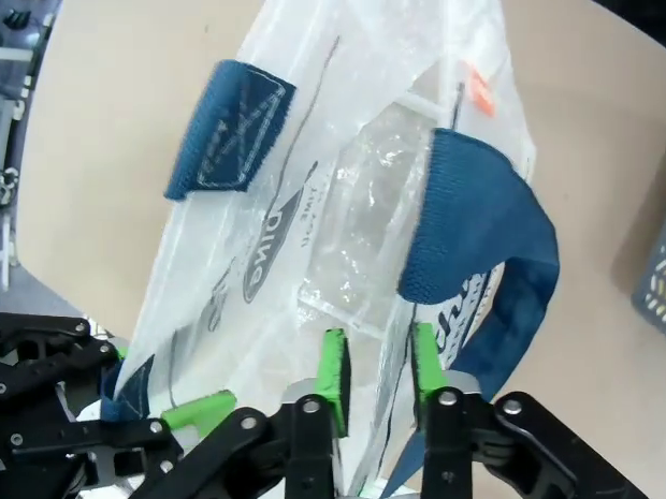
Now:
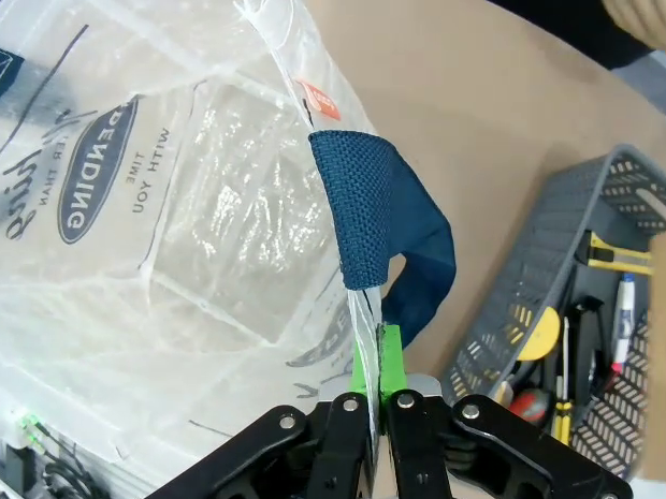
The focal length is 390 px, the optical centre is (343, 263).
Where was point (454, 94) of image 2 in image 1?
[593, 131]
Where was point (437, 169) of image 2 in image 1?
[575, 210]
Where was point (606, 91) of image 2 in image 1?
out of view
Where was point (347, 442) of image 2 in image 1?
on the gripper
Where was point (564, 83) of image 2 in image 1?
out of view
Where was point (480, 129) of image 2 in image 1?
[615, 169]
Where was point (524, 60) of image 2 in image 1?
[655, 95]
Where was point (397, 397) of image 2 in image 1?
on the gripper
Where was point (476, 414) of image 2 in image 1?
on the gripper
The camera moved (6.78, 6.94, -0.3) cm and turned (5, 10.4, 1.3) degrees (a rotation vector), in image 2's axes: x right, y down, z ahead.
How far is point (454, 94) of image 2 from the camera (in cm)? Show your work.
Match in image 1: (593, 131)
Lens distortion: too large to triangulate
Depth by eye ≈ 36.9 cm
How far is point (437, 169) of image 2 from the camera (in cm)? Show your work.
Match in image 1: (575, 210)
Lens distortion: too large to triangulate
Depth by eye ≈ 37.6 cm
